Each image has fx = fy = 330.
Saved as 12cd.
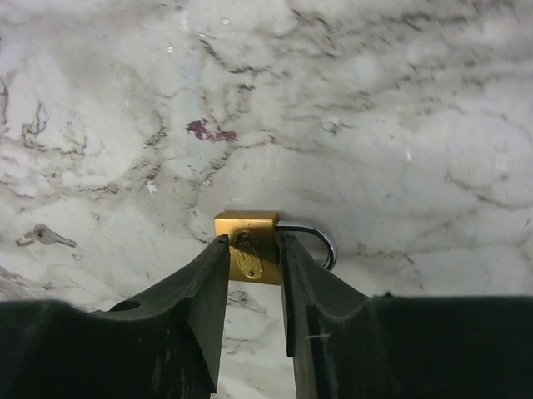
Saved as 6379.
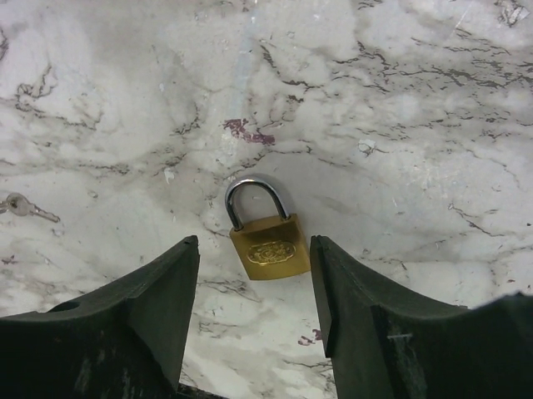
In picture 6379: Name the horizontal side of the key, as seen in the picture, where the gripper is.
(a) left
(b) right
(b) right

